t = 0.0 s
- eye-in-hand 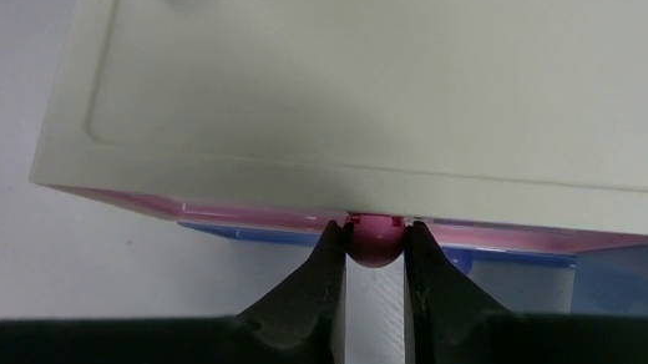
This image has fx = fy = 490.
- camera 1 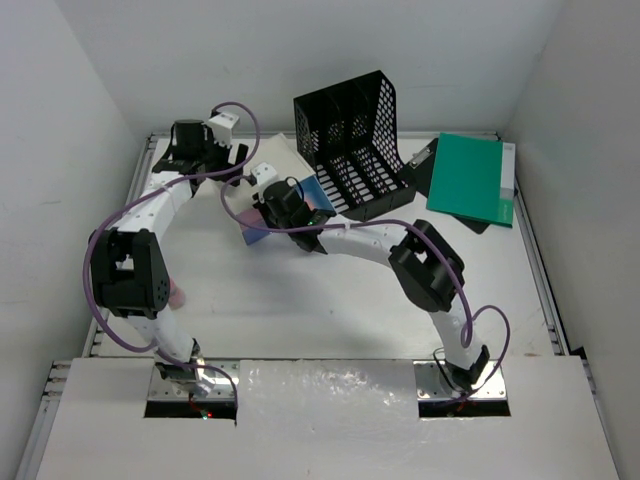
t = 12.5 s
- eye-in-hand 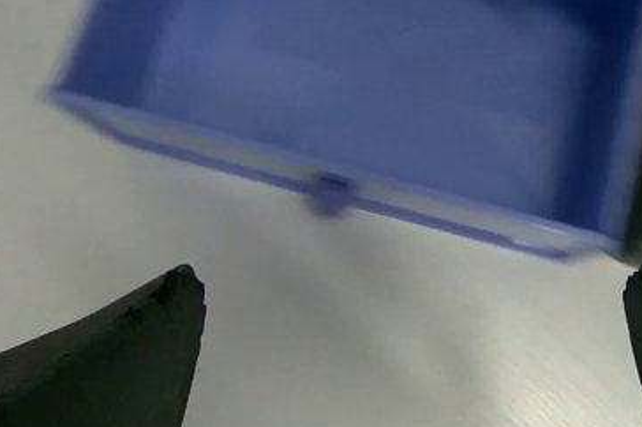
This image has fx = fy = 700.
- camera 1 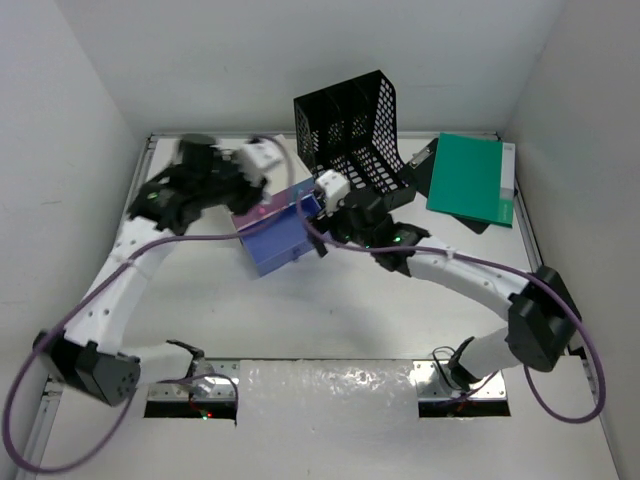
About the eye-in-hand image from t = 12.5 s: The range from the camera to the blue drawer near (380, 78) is 34 centimetres.
